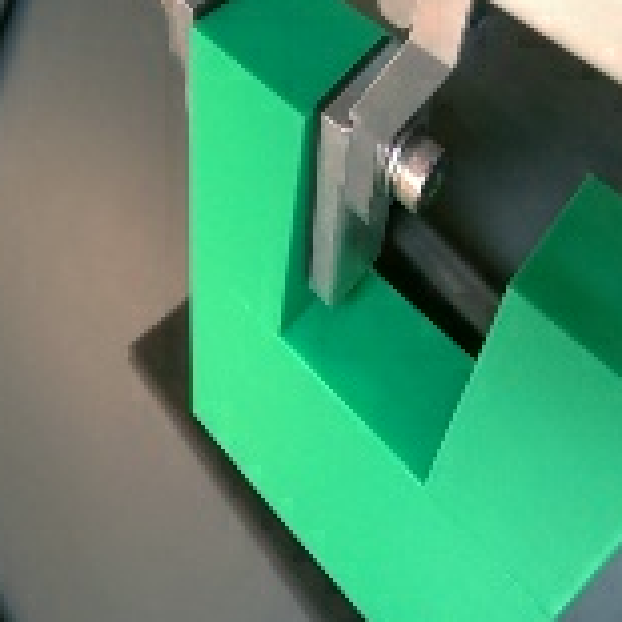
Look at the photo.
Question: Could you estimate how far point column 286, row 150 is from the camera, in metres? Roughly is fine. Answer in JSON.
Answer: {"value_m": 0.12}

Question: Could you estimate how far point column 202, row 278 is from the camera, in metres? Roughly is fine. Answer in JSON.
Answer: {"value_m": 0.15}

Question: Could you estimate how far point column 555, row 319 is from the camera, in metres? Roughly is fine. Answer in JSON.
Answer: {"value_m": 0.10}

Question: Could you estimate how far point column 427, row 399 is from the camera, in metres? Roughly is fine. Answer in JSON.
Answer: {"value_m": 0.14}

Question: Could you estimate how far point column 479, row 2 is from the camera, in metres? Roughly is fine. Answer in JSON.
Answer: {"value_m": 0.10}

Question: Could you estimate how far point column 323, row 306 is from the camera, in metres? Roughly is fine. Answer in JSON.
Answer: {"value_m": 0.15}

